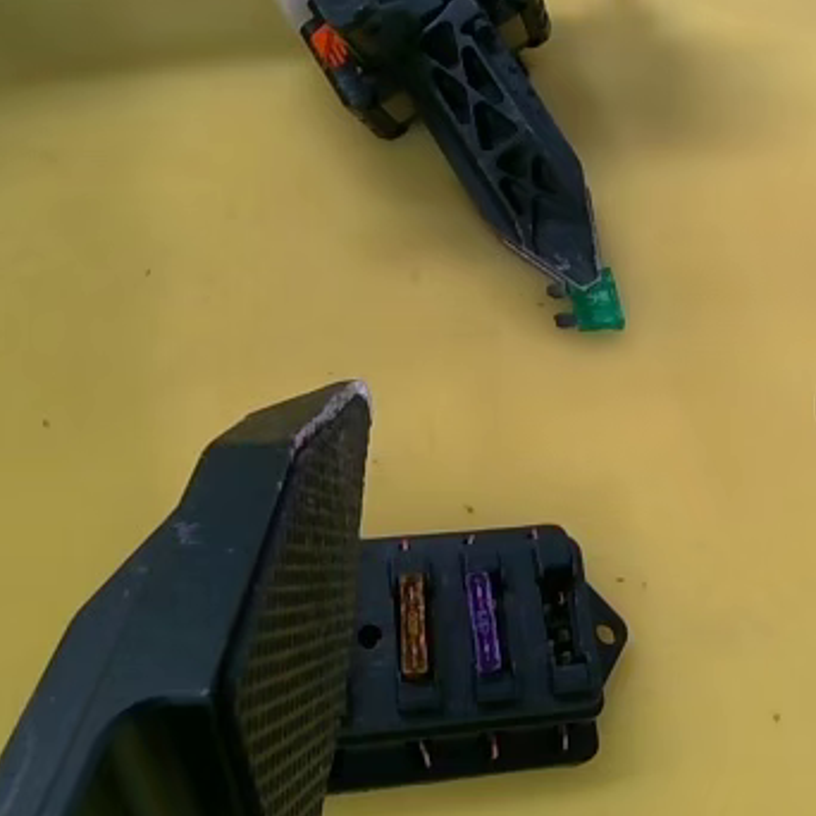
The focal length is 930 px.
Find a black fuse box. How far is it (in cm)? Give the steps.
Pixel: (485, 650)
Edge pixels: (464, 534), (483, 774)
Size in pixels = √((483 - 464)² + (774 - 534)²) = 241 px
True size ≈ 4.9 cm
Distance = focal length × true size / size in pixels = 930 × 4.9 / 241 = 18.9 cm
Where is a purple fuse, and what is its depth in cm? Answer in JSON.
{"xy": [480, 590], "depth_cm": 18.9}
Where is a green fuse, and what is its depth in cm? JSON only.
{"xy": [597, 304], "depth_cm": 25.0}
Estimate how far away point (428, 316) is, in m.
0.249
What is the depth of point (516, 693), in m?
0.180
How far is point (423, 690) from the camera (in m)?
0.178
